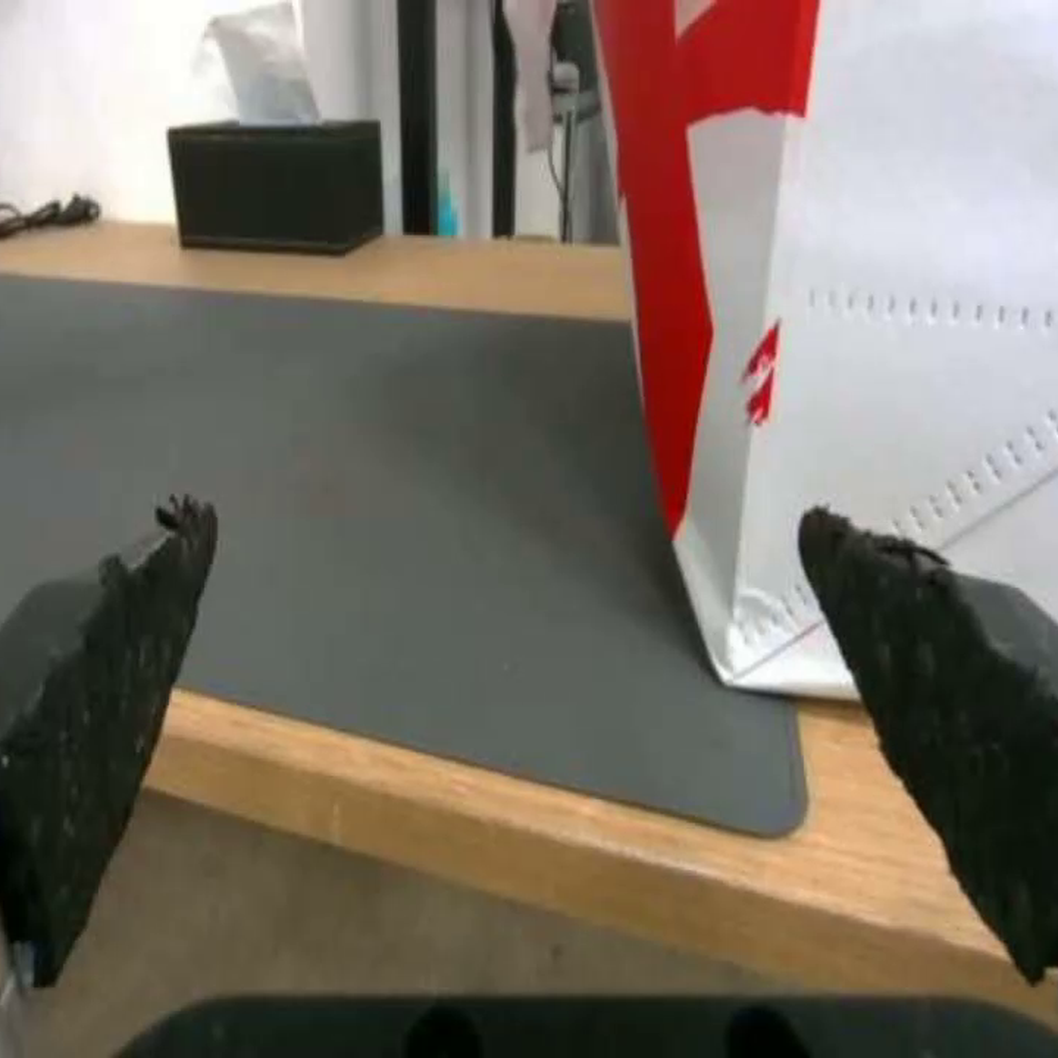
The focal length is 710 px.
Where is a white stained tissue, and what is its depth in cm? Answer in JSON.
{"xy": [257, 46], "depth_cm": 72.6}
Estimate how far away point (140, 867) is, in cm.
114.2
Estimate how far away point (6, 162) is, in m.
1.00
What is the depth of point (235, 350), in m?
0.52
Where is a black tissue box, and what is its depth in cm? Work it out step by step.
Pixel: (297, 188)
Endpoints: (174, 189), (381, 187)
Size in the image = √((381 − 174)² + (189 − 187)²) = 207 px
Real size ≈ 22.9 cm
Depth = focal length × real size / size in the image = 710 × 22.9 / 207 = 78.5 cm
